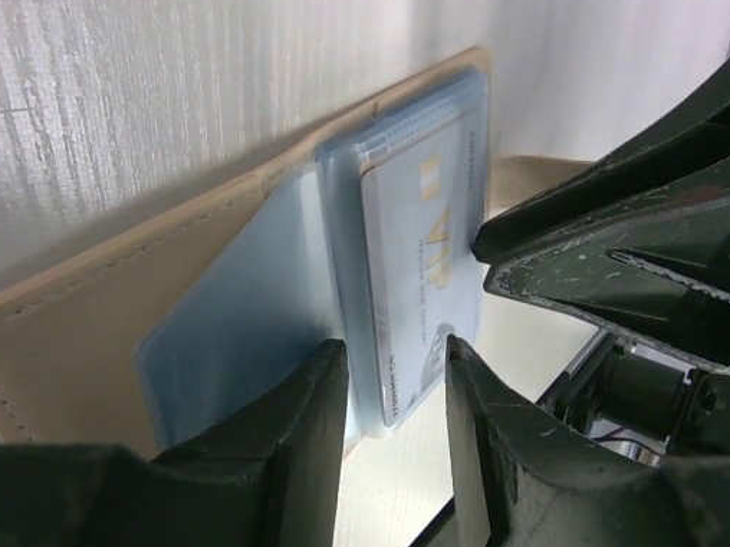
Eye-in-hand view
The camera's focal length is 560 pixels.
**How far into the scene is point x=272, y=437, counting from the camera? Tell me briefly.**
The depth is 84 millimeters.

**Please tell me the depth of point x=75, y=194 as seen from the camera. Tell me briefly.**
Its depth is about 92 millimeters.

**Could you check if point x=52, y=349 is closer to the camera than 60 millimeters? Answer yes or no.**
No.

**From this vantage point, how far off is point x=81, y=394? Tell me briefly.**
Depth: 102 millimeters.

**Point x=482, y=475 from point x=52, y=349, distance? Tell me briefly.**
That's roughly 73 millimeters.

